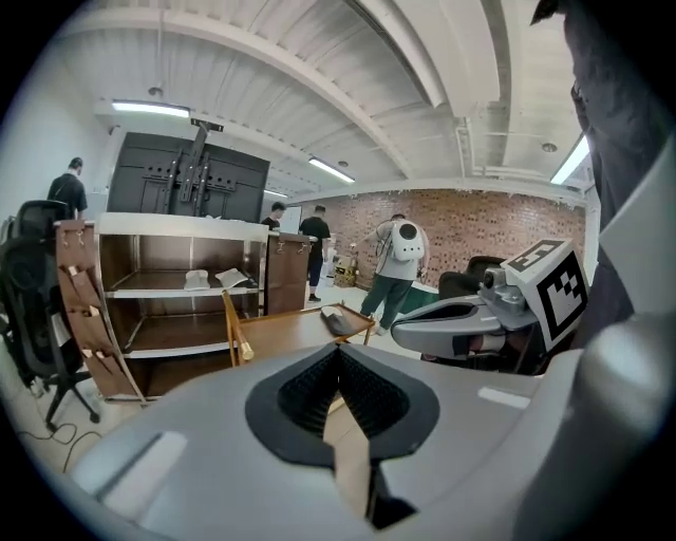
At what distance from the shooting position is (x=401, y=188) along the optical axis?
277.0 centimetres

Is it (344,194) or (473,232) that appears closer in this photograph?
(473,232)

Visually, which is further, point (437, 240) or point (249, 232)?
point (437, 240)

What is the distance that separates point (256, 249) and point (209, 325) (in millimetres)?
514

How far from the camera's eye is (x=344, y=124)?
1.70m

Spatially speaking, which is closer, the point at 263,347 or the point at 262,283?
the point at 263,347

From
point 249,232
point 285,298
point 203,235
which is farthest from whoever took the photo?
point 285,298

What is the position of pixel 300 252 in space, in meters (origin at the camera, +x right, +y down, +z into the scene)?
(-0.201, -0.100, 0.830)

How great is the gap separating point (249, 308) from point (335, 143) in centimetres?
262.0

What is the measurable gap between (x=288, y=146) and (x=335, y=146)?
2.578 feet

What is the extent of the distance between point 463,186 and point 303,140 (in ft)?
9.16

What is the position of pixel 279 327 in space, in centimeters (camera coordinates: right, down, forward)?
(-24.7, 23.7, 62.7)

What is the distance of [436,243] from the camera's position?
2.50 m

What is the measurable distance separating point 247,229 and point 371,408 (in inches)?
27.59

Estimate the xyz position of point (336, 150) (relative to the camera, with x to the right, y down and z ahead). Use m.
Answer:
(-0.031, -2.018, 2.300)

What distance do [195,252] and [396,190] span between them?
321.4cm

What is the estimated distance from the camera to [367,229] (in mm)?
3168

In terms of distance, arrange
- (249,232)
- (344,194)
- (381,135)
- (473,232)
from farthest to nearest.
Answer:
(344,194) → (473,232) → (381,135) → (249,232)

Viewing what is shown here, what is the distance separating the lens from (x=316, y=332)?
25.16 inches

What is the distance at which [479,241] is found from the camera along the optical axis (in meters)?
2.11

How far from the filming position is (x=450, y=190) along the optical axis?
2.31m

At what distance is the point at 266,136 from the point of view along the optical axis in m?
1.92

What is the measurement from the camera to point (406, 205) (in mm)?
2748
